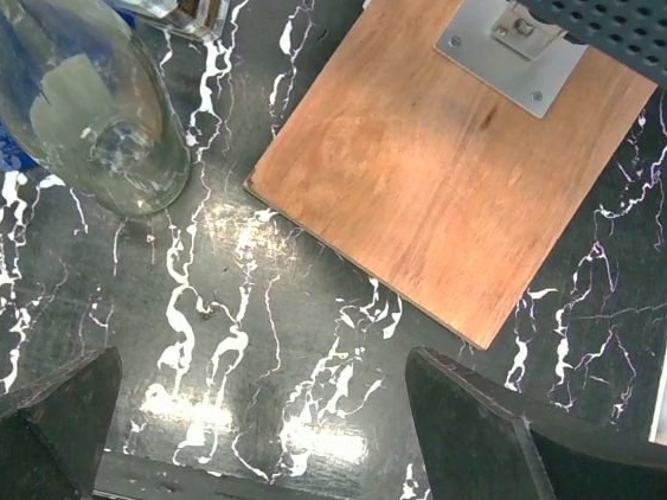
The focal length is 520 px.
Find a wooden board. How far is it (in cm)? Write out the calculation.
Position in the image: (433, 180)
Edge pixels: (329, 63), (570, 218)
Size in pixels = √((570 - 329)² + (218 - 63)²) = 287 px
True size ≈ 21.8 cm
Depth = focal length · true size / size in pixels = 520 · 21.8 / 287 = 39.5 cm
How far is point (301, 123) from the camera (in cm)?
38.5
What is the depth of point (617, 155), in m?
0.405
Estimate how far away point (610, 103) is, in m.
0.392
